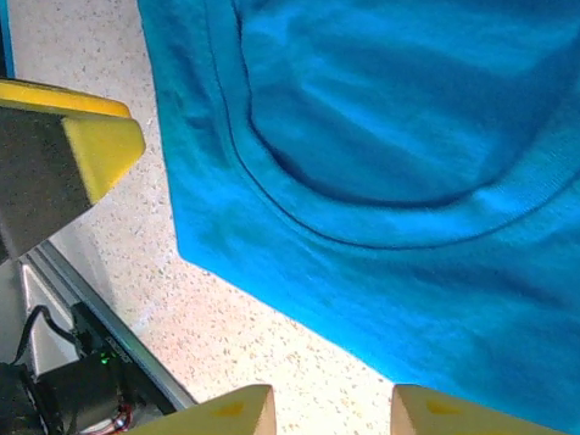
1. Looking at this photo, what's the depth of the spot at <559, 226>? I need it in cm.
12.6 centimeters.
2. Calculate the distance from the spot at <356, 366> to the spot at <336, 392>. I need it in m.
0.025 meters.
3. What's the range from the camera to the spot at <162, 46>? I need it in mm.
229 millimeters.
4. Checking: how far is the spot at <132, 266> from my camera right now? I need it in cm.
40.7 centimeters.
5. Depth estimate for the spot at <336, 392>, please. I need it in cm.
24.5 centimeters.
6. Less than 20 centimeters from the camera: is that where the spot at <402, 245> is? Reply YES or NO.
YES.
